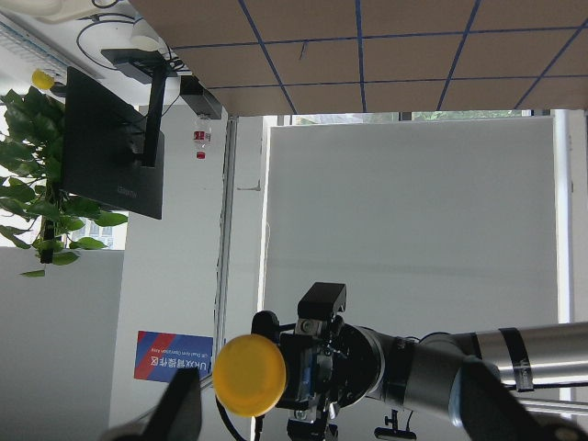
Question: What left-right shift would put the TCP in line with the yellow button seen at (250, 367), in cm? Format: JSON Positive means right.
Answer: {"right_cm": -5.0}

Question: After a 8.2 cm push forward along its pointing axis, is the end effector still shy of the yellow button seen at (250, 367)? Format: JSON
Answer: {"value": true}

